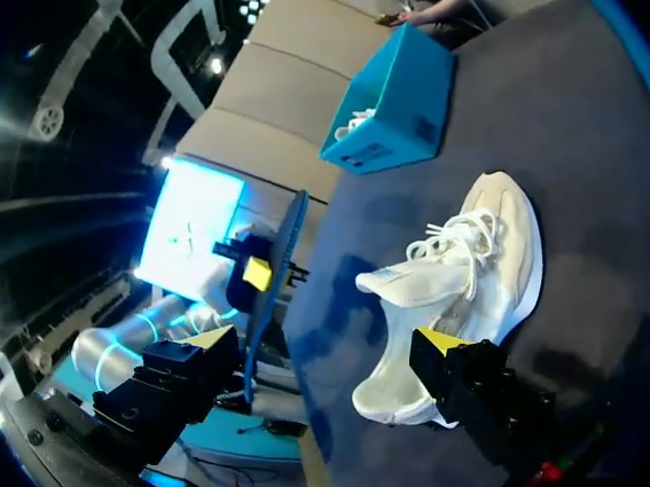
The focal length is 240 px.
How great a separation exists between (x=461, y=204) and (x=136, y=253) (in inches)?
244.81

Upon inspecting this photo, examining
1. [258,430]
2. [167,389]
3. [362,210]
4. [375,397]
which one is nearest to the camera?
[167,389]

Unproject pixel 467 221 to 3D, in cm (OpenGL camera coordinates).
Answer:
(13.1, 2.0, -19.4)

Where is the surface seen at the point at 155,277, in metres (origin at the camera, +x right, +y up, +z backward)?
(-1.403, -0.285, -1.626)

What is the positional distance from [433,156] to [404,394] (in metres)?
0.389

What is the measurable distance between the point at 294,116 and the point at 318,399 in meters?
2.298

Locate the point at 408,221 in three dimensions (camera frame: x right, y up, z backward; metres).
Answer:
(0.153, 0.040, -0.423)

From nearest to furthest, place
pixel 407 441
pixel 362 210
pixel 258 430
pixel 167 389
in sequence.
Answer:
pixel 167 389, pixel 407 441, pixel 362 210, pixel 258 430

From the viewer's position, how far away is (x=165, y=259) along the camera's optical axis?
1641mm

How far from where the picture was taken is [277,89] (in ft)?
6.522

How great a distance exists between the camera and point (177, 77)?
3.635 metres

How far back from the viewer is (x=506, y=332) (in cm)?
17.4

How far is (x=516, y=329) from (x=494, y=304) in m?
0.059

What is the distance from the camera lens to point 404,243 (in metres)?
0.416

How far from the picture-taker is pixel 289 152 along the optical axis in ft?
6.733

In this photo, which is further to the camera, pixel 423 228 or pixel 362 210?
pixel 362 210

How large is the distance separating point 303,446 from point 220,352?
265.8cm

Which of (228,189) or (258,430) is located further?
(258,430)

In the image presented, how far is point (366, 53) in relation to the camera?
75.77 inches

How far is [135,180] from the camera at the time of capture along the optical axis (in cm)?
410.9

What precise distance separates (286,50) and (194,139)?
1.287 meters

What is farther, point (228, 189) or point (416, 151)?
point (228, 189)

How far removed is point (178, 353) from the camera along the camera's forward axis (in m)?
0.067
